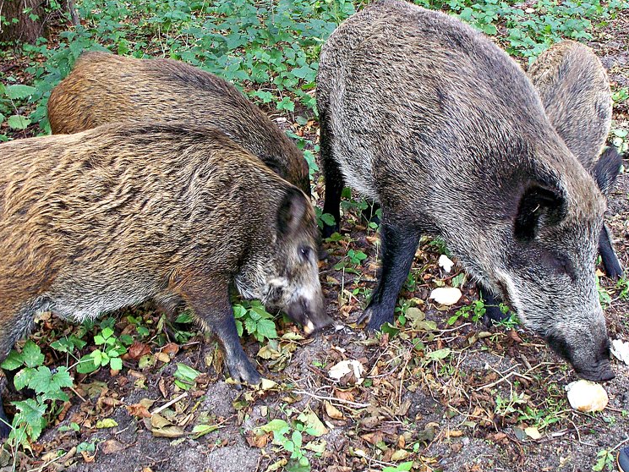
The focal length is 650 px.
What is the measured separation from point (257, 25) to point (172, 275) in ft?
12.0

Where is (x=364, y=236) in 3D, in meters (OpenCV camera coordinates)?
(0.34, 0.00, 4.46)

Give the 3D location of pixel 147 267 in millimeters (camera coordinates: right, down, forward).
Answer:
(-863, 163, 3363)

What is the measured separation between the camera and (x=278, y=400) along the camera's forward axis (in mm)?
3274

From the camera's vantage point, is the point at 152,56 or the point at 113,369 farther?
the point at 152,56

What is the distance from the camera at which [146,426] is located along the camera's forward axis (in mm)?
3148

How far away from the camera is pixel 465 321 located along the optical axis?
3.68 metres

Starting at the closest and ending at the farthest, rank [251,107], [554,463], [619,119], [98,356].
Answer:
[554,463] → [98,356] → [251,107] → [619,119]

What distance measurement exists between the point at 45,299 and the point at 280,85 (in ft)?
9.96

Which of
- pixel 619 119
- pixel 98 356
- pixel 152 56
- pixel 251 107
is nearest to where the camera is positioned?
pixel 98 356

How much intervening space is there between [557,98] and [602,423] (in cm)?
209

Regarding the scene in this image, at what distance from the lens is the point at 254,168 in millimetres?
3568

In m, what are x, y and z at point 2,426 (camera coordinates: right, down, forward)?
(-1.52, 0.92, 3.17)

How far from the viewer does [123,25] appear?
7.33 m

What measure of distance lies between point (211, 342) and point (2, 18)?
15.6ft

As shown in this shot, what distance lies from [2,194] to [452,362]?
2380 mm

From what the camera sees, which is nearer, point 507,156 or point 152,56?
point 507,156

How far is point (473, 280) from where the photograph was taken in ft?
13.0

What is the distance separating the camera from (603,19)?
738cm

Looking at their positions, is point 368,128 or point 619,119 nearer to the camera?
point 368,128

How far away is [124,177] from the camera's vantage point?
327 cm

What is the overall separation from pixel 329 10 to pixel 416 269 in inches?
136

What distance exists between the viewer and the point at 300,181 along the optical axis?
4433 mm
